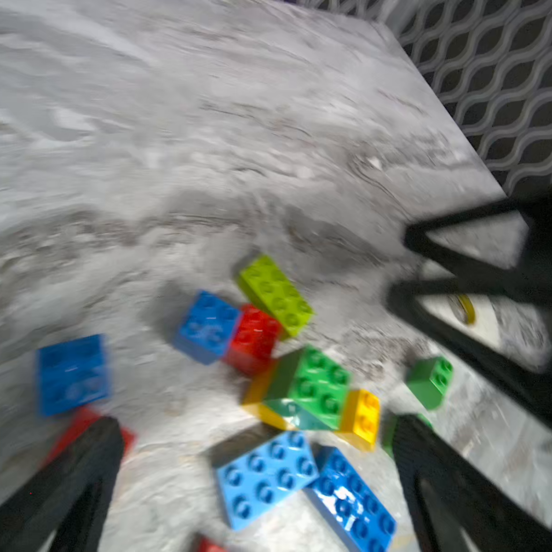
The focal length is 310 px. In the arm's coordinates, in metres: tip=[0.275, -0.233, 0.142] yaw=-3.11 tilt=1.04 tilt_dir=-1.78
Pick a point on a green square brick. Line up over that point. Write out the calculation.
Green square brick: pixel (305, 395)
Going straight down, the gripper lands at: (183, 444)
Gap right in the picture ~ 0.048 m
Gap up in the picture ~ 0.021 m
Picture right, in the arm's axes = (cos(yaw), sin(yaw)) = (cos(-3.11), sin(-3.11)) = (-1.000, -0.032)
Picture up, in the arm's axes = (-sin(yaw), cos(yaw)) = (0.032, -1.000)
Move = gap right * picture right + gap up * picture up = 0.048 * (-1.000, -0.032) + 0.021 * (0.032, -1.000) = (-0.047, -0.023) m
New position = tip + move = (0.275, -0.233) + (-0.047, -0.023) = (0.228, -0.256) m
Length of the move = sqrt((-0.047)**2 + (-0.023)**2) = 0.052 m
Lined up already (within 0.02 m)? 0.052 >= 0.02, so no
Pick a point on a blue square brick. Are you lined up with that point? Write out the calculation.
Blue square brick: pixel (274, 470)
Going straight down, the gripper lands at: (183, 444)
Gap right in the picture ~ 0.057 m
Gap up in the picture ~ -0.014 m
Picture right, in the arm's axes = (cos(yaw), sin(yaw)) = (cos(-3.11), sin(-3.11)) = (-1.000, -0.032)
Picture up, in the arm's axes = (-sin(yaw), cos(yaw)) = (0.032, -1.000)
Move = gap right * picture right + gap up * picture up = 0.057 * (-1.000, -0.032) + (-0.014) * (0.032, -1.000) = (-0.057, 0.012) m
New position = tip + move = (0.275, -0.233) + (-0.057, 0.012) = (0.218, -0.221) m
Length of the move = sqrt((-0.057)**2 + 0.012**2) = 0.058 m
Lined up (within 0.02 m)? 0.058 >= 0.02, so no
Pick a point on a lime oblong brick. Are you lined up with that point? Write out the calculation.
Lime oblong brick: pixel (262, 280)
Going straight down, the gripper lands at: (183, 444)
Gap right in the picture ~ 0.046 m
Gap up in the picture ~ 0.110 m
Picture right, in the arm's axes = (cos(yaw), sin(yaw)) = (cos(-3.11), sin(-3.11)) = (-1.000, -0.032)
Picture up, in the arm's axes = (-sin(yaw), cos(yaw)) = (0.032, -1.000)
Move = gap right * picture right + gap up * picture up = 0.046 * (-1.000, -0.032) + 0.110 * (0.032, -1.000) = (-0.042, -0.111) m
New position = tip + move = (0.275, -0.233) + (-0.042, -0.111) = (0.233, -0.344) m
Length of the move = sqrt((-0.042)**2 + (-0.111)**2) = 0.119 m
Lined up (within 0.02 m)? 0.119 >= 0.02, so no
